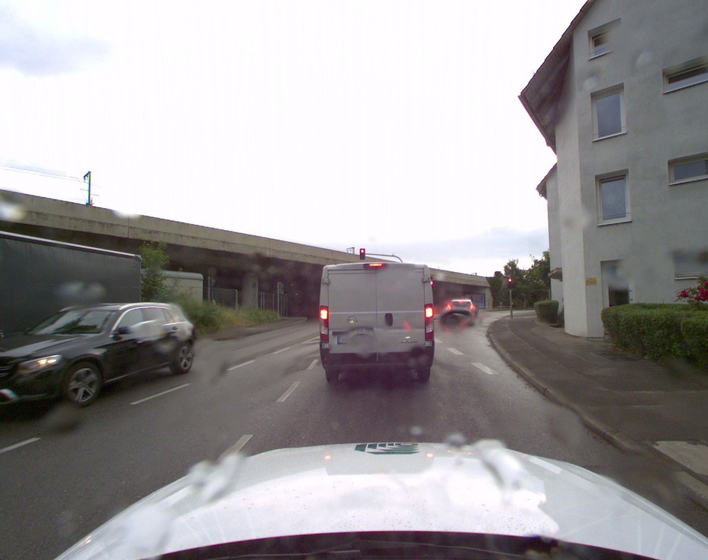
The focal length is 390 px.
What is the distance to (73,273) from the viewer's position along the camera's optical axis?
424 inches

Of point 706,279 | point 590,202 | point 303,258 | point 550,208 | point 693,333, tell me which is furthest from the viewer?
point 303,258

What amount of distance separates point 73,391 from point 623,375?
910 cm

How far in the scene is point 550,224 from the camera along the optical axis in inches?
1011

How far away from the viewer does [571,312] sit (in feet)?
44.7

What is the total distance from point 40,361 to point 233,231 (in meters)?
28.4

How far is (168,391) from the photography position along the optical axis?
7153 millimetres

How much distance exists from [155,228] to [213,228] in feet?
14.4

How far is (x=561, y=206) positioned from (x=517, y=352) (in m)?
7.79

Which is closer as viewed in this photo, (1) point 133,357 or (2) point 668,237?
(1) point 133,357

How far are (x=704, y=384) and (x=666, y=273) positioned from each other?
6441mm

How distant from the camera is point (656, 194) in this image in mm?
10802

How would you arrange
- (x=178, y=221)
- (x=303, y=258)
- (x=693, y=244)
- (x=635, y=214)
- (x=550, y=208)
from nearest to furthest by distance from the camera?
(x=693, y=244)
(x=635, y=214)
(x=550, y=208)
(x=178, y=221)
(x=303, y=258)

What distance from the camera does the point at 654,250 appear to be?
424 inches

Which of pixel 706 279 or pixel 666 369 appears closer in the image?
pixel 666 369

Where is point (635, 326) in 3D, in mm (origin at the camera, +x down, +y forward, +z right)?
(1007, 8055, 6237)

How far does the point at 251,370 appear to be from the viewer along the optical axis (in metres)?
9.00

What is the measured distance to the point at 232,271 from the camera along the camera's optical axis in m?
39.0

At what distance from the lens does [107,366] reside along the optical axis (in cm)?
675

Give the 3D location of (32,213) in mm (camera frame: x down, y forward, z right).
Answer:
(-3771, 24295, -18717)

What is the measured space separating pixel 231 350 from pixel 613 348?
1143 centimetres

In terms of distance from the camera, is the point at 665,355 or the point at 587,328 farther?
the point at 587,328

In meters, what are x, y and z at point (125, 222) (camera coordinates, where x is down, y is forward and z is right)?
(-3.78, 27.79, -15.44)
